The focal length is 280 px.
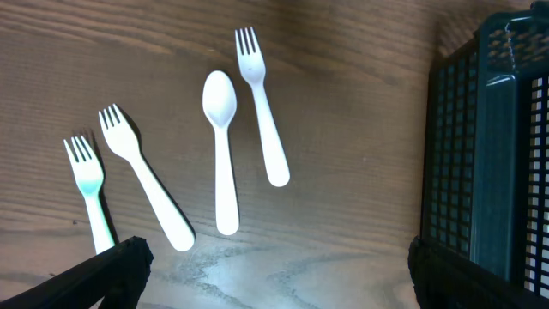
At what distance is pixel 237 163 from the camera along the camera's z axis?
282 millimetres

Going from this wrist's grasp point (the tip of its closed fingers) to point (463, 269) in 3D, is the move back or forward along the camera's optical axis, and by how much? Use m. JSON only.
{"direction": "back", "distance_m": 0.027}

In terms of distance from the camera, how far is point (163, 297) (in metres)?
0.273

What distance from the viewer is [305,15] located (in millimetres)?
292

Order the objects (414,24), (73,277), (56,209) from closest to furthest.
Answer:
(73,277) → (56,209) → (414,24)

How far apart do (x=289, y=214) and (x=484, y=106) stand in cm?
19.2

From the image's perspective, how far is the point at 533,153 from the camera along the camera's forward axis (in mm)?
283

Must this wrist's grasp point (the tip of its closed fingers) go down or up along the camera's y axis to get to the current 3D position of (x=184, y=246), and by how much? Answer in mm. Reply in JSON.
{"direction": "down", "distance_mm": 57}

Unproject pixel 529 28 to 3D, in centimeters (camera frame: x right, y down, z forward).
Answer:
(20.7, -10.3, 22.6)

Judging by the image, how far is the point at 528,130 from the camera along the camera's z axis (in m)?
0.288

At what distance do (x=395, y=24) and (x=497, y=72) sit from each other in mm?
121

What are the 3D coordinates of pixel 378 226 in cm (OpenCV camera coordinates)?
(10.7, 7.5, 29.3)

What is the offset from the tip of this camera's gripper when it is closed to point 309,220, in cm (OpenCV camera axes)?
(3.4, 3.3, 19.2)

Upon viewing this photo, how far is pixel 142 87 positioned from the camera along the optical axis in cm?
27.7

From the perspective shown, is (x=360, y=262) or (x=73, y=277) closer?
(x=73, y=277)

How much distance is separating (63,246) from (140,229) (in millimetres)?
74

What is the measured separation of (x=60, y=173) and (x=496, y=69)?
459 mm

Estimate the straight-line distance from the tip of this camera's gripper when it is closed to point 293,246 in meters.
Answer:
0.200

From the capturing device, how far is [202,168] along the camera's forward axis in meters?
0.279

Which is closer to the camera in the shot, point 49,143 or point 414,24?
point 49,143

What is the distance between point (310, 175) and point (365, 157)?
2.43 inches

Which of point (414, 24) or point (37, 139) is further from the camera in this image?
point (414, 24)

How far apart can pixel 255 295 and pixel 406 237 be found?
6.66 inches

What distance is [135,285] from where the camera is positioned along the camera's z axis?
0.299 feet

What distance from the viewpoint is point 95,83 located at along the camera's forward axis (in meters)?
0.273

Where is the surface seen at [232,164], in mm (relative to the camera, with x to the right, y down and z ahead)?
(-45, 10, 282)

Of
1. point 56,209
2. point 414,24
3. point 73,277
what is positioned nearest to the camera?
point 73,277
